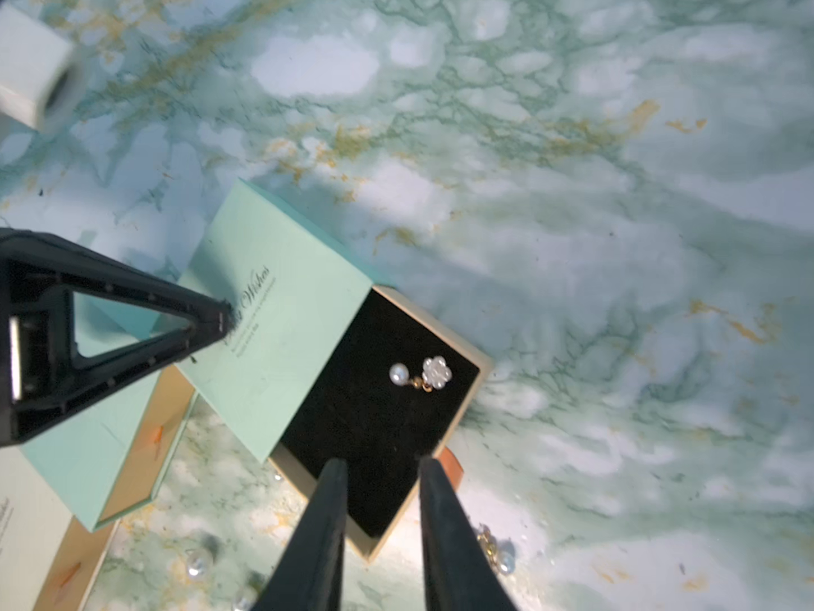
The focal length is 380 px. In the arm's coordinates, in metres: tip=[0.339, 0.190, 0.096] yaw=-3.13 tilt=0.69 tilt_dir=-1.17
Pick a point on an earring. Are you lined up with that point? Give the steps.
Earring: at (435, 378)
Where the gripper would land if it went straight down: (373, 482)
Error right in the image ≈ 0.007 m
Error up in the image ≈ 0.019 m
Image right, in the arm's axes = (cos(yaw), sin(yaw)) = (cos(-3.13), sin(-3.13)) = (-1.000, -0.012)
Image up, in the arm's axes = (-sin(yaw), cos(yaw)) = (0.012, -1.000)
Move = error right · image right + error up · image up = 0.007 · (-1.000, -0.012) + 0.019 · (0.012, -1.000) = (-0.007, -0.019) m
Goal = tip + move = (0.339, 0.190) + (-0.007, -0.019) = (0.332, 0.171) m
Distance to move = √((-0.007)² + (-0.019)²) = 0.02025 m
Lined up (within 0.02 m)? 0.02025 ≥ 0.02, so no
